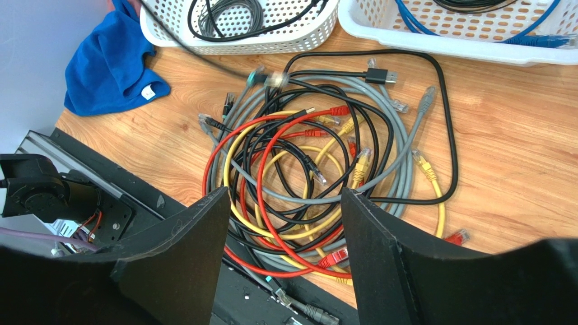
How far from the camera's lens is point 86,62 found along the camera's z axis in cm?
60.8

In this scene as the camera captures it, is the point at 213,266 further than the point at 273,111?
No

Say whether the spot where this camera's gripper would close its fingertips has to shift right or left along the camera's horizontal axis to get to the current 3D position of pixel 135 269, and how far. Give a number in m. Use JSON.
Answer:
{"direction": "left", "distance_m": 0.030}

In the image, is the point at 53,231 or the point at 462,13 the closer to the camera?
the point at 462,13

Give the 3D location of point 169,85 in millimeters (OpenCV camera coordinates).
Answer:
(-223, -146, 556)

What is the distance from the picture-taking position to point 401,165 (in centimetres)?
35.8

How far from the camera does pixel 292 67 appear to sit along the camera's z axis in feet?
1.543

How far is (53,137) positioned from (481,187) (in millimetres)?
828

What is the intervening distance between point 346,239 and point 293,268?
258 mm

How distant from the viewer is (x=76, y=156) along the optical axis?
608mm

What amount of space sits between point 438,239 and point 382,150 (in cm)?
31.3

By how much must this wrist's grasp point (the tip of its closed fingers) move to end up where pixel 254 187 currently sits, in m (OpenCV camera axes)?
(-0.040, 0.017, 0.242)

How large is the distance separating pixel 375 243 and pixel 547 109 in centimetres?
37.8

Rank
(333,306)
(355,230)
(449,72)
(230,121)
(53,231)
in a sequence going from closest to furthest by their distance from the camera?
(355,230)
(333,306)
(449,72)
(230,121)
(53,231)

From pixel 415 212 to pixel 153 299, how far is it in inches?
13.37

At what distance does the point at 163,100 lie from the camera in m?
0.551

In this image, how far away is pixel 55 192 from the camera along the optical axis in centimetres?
42.4

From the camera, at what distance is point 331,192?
1.244ft

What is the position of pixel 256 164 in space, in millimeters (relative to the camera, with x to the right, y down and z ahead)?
(-42, 5, 431)

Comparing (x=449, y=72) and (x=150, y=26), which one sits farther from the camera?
(x=150, y=26)

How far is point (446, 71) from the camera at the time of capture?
0.386 meters

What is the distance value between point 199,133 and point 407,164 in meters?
0.333

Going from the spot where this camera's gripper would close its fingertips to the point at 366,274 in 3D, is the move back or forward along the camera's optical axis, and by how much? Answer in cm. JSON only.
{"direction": "back", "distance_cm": 4.9}

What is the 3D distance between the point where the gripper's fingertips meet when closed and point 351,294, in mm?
255

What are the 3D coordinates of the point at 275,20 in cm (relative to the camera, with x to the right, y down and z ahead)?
(-1.7, -24.3, 50.0)

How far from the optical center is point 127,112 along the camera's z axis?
0.577m

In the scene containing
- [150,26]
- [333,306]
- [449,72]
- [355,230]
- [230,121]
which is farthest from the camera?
[150,26]
